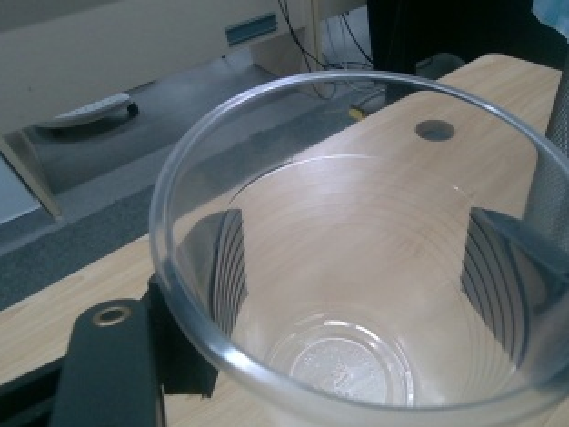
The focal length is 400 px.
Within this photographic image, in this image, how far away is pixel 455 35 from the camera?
59.46 inches

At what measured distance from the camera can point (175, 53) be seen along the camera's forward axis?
1.367 meters

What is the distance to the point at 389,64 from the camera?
153.0cm

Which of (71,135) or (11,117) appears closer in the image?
(11,117)

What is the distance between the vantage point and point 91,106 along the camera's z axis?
173.3cm

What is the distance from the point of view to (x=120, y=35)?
1250 mm

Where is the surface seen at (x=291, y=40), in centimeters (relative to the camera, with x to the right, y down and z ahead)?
(3.4, -74.1, 169.5)

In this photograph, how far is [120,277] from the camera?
382 millimetres

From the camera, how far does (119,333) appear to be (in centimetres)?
6.6

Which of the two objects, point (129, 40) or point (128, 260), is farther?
point (129, 40)

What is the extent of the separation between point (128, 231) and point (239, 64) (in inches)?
48.32

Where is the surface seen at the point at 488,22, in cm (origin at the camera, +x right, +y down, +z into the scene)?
(73.6, -69.0, 136.6)

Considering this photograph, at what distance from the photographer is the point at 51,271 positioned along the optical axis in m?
1.238

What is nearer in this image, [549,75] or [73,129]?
[549,75]

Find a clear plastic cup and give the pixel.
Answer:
(384, 269)

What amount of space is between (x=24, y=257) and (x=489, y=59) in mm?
1389

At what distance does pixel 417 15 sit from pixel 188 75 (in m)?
1.215

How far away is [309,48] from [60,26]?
90.4cm
